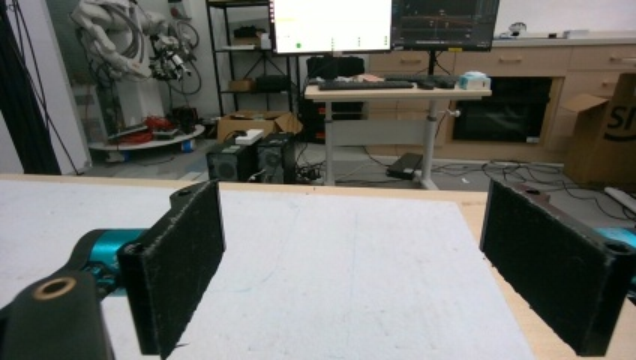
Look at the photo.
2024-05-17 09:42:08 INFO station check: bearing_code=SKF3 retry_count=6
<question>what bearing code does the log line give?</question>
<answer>the bearing code in the log line is SKF3.</answer>
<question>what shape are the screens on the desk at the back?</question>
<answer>they're rectangular.</answer>
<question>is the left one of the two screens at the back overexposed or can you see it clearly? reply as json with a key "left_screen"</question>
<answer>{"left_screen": "overexposed"}</answer>
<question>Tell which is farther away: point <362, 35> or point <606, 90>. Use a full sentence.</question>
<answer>Comparing point <606, 90> and point <362, 35>, the more distant object is point <606, 90>.</answer>
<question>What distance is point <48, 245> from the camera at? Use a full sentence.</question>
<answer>The camera is separated from point <48, 245> by 0.35 metres.</answer>
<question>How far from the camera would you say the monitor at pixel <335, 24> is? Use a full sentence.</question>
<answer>The estimated depth of the monitor at pixel <335, 24> from the camera is 1.64 metres.</answer>
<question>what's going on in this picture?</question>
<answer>a gripper's two black jaws are held open over a table with a white sheet on it, in a cluttered lab with a robot arm, a desk with screens and some boxes in the background.</answer>
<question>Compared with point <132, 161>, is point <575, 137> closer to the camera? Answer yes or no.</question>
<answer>yes</answer>
